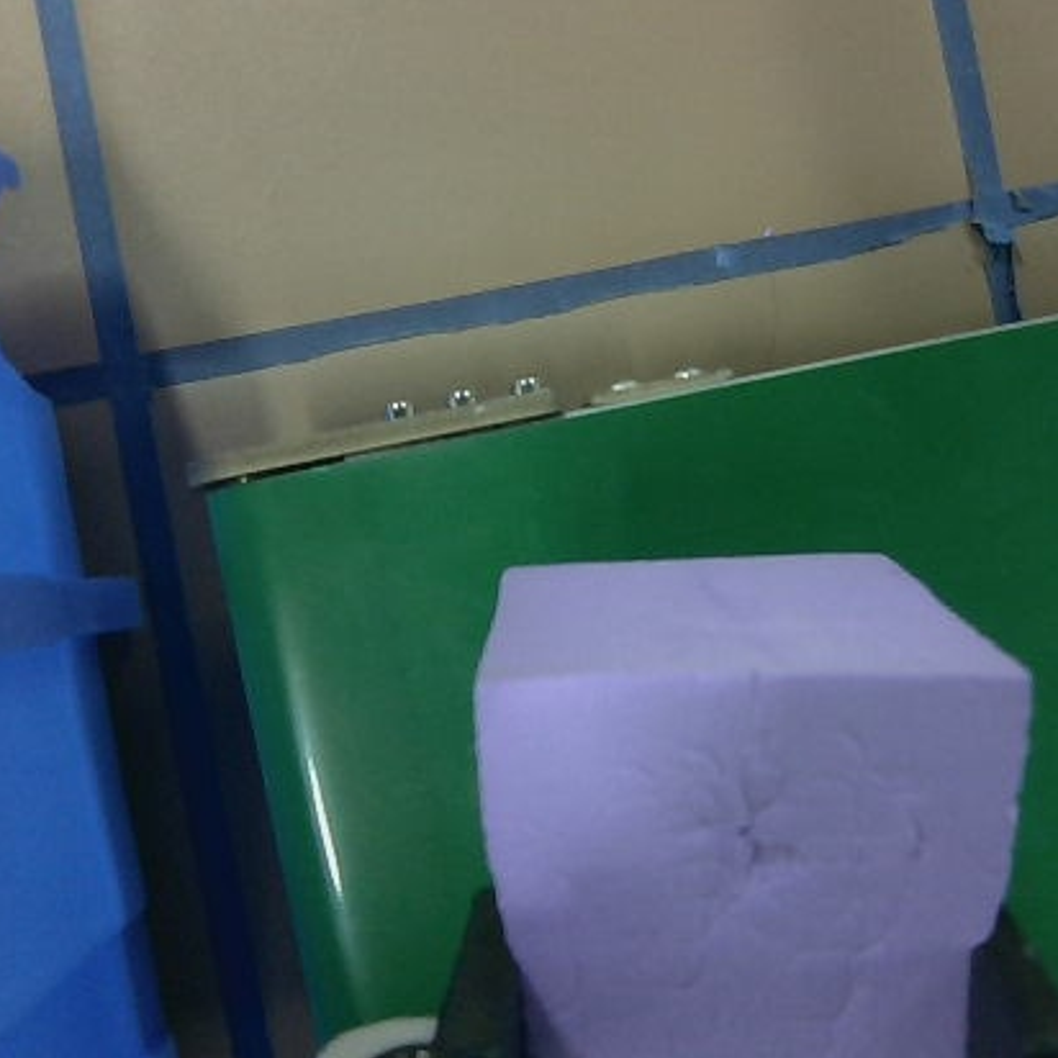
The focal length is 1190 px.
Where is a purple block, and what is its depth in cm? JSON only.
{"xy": [753, 761], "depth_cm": 13.2}
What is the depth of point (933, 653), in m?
0.135
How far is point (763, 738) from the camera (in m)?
0.131
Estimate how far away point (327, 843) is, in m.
0.249
